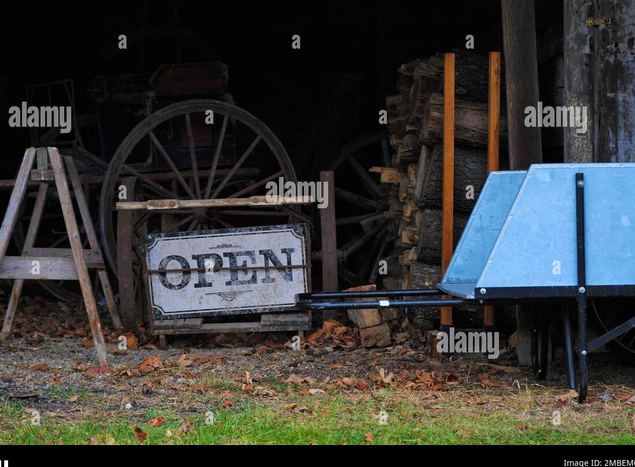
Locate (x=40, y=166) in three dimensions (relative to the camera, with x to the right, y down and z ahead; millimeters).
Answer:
(-1800, -433, 5404)

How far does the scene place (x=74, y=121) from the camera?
27.1 ft

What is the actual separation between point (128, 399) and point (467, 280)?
2.08 meters

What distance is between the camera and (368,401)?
14.4 feet

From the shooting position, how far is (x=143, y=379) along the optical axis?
5.09 m

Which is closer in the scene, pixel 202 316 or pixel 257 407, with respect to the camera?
pixel 257 407

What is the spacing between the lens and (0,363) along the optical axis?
18.2ft

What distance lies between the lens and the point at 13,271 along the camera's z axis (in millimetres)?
5415

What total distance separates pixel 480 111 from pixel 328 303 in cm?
189

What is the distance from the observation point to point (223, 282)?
6078 millimetres

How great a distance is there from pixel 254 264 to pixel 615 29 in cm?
285

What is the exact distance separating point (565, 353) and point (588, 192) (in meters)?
1.29

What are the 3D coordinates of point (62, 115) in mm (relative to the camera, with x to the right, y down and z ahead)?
(-2575, -1194, 8398)

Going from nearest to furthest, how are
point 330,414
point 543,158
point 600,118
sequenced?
point 330,414
point 600,118
point 543,158

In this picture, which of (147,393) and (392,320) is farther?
(392,320)

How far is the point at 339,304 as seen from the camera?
4.48 metres

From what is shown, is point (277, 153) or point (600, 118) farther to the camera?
point (277, 153)

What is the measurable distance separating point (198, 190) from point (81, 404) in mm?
2744

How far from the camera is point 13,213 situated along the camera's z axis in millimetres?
5273

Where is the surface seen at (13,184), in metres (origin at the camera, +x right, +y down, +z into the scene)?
(-2.55, -0.41, 6.96)

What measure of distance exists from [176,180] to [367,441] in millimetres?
4033

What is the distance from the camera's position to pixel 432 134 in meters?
5.63

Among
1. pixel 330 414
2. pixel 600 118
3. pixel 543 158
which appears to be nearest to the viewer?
pixel 330 414
